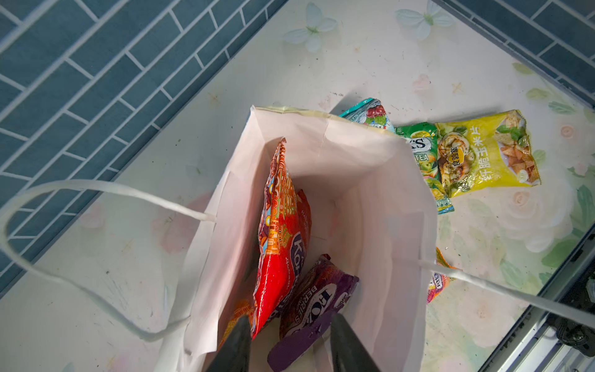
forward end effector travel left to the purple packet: 0.123 meters
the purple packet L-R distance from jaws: Right 0.041 meters
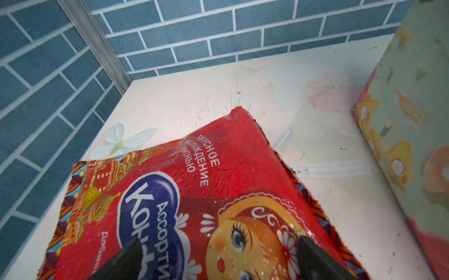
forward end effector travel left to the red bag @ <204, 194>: 0.020 meters
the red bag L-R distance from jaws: Left 0.010 meters
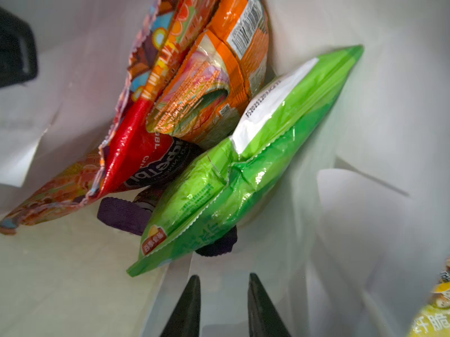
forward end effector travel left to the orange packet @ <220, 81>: 0.075 meters
